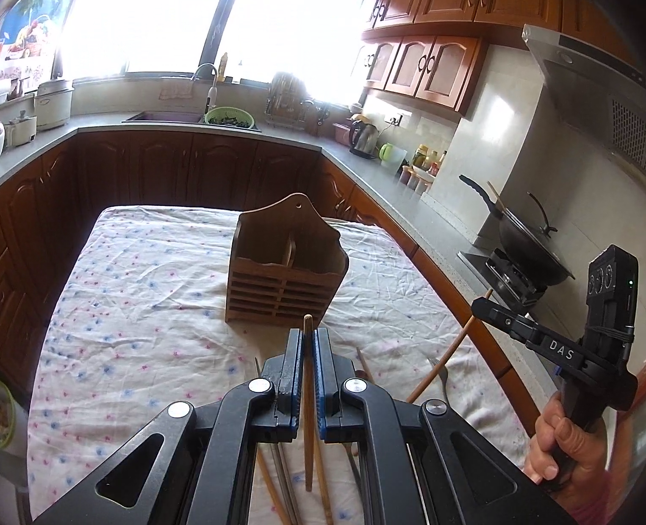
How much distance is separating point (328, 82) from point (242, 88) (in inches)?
29.33

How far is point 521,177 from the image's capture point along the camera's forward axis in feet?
2.453

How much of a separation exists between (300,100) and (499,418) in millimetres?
1910

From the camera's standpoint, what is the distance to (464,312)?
0.606m

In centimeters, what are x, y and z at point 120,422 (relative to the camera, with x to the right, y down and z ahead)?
(-22.2, 17.8, 18.3)

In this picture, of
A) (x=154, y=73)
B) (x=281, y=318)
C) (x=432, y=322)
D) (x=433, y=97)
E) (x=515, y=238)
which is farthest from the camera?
(x=154, y=73)

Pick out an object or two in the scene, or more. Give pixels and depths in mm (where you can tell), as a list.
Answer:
- kettle (364, 137): 1519 mm
- wok (529, 245): 572 mm
- counter (360, 160)
- sink (165, 116)

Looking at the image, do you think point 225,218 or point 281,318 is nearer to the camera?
point 281,318

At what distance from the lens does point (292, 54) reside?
1.573 m

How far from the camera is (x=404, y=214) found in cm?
87.3

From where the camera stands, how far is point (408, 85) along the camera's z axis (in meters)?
1.143

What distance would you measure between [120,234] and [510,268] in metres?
1.070

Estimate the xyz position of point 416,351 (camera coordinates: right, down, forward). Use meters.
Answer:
(0.174, 0.162, 0.441)

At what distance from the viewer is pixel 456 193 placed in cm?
99.5

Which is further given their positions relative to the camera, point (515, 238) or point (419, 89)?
point (419, 89)

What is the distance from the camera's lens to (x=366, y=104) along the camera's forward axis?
198.6 cm

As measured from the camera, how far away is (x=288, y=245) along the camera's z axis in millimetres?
348

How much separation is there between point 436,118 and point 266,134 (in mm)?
1024
